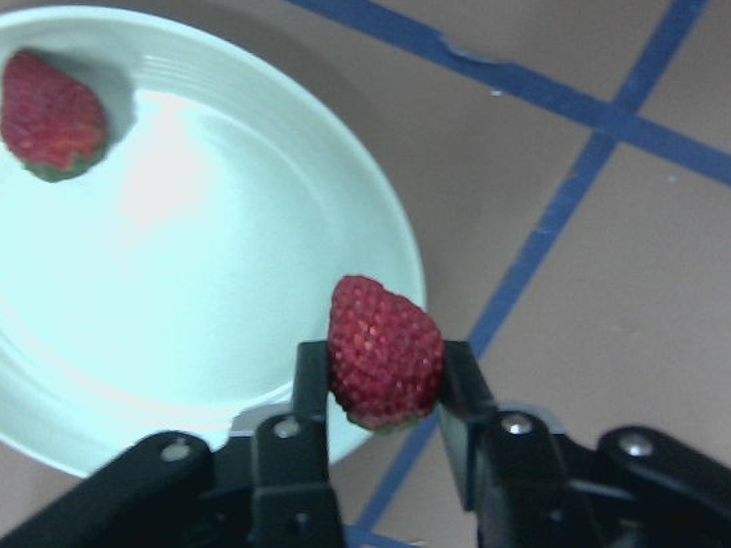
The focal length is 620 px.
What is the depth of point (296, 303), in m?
0.24
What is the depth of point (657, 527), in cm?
9.8
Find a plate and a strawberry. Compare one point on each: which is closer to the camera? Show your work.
Plate: at (125, 301), depth ≈ 24.1 cm
Strawberry: at (385, 342), depth ≈ 14.0 cm
Comparison: 14.0 < 24.1
Answer: strawberry
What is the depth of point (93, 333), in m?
0.25
